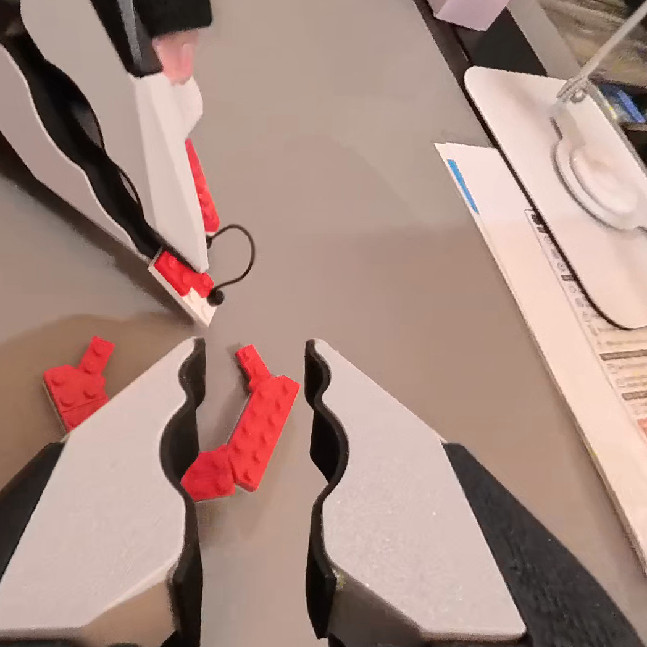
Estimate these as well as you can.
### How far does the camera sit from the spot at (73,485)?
7.7 cm

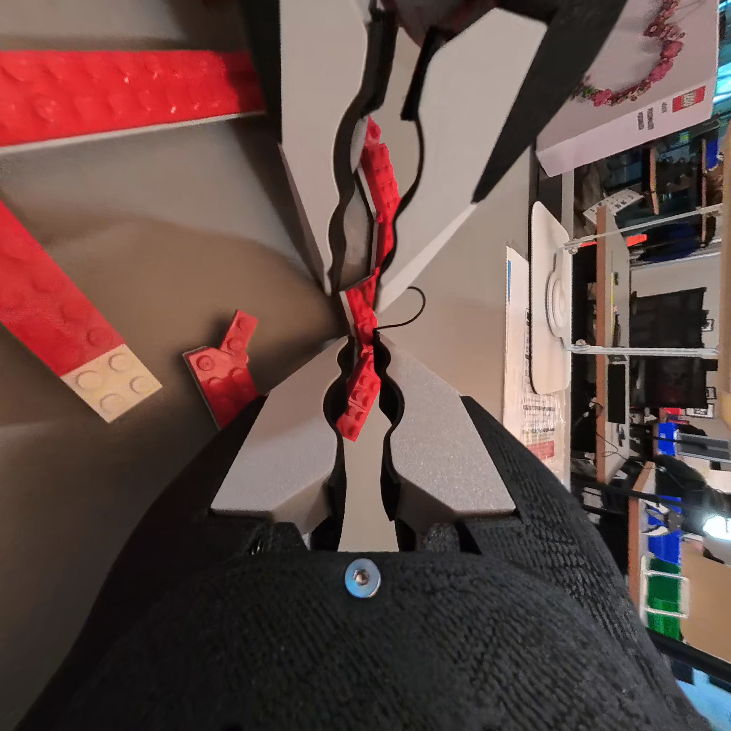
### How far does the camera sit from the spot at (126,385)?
9.0 cm

